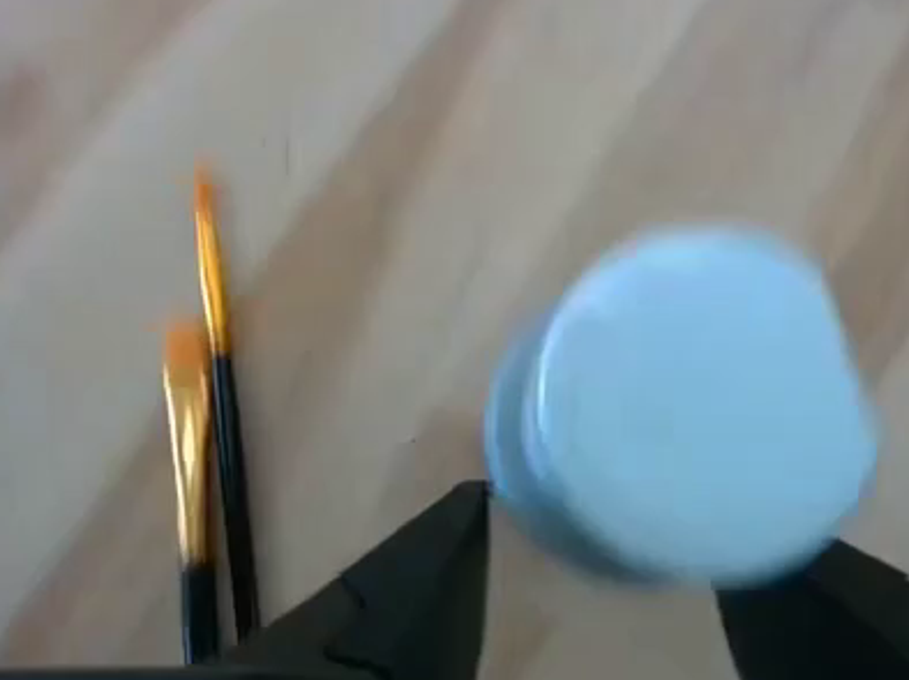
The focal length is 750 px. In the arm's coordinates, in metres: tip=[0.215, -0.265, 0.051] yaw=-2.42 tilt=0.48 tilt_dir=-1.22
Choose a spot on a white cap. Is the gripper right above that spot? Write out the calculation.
White cap: at (697, 425)
Where the gripper would land: (545, 499)
Offset right in the image ≈ -0.005 m (measured in the arm's xy plane; from this camera angle, the point appears right of the landing spot)
Offset up in the image ≈ 0.011 m
Image right, in the arm's axes = (cos(yaw), sin(yaw)) = (cos(-2.42), sin(-2.42)) = (-0.751, -0.661)
Image up, in the arm's axes = (-sin(yaw), cos(yaw)) = (0.661, -0.751)
Move = offset right · image right + offset up · image up = -0.005 · (-0.751, -0.661) + 0.011 · (0.661, -0.751) = (0.011, -0.005) m
New position = tip + move = (0.215, -0.265) + (0.011, -0.005) = (0.226, -0.270) m
Distance to move = √(0.011² + (-0.005)²) = 0.012 m
Lined up (within 0.02 m)? 0.012 < 0.02, so yes
